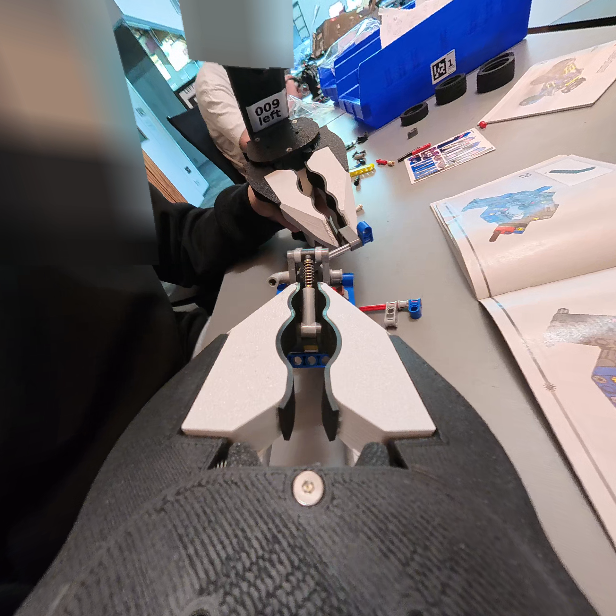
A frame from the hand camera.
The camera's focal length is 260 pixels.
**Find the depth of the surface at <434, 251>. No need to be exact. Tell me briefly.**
Maybe 0.22 m.

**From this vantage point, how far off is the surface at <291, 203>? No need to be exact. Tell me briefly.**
0.21 m or so.

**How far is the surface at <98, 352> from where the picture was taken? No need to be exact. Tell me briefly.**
0.24 m from the camera.

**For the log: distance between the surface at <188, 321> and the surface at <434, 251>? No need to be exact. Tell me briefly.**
Looks like 0.34 m.

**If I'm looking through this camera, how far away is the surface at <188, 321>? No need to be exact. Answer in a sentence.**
I'd estimate 0.39 m.

